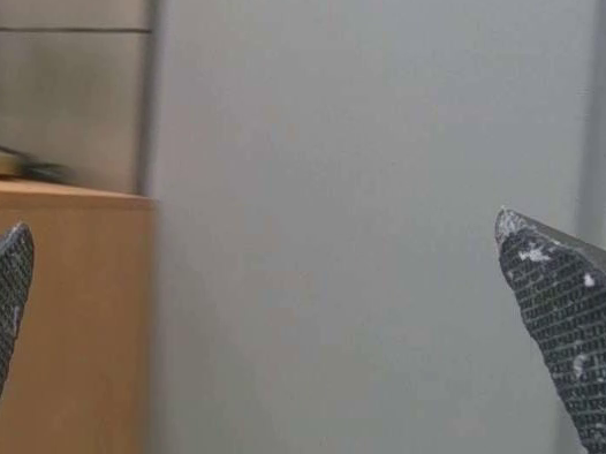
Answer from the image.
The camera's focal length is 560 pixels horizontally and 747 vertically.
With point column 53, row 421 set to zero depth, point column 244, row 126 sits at 0.122m.
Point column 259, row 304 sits 0.758m from the camera.
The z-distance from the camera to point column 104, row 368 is 0.727m.
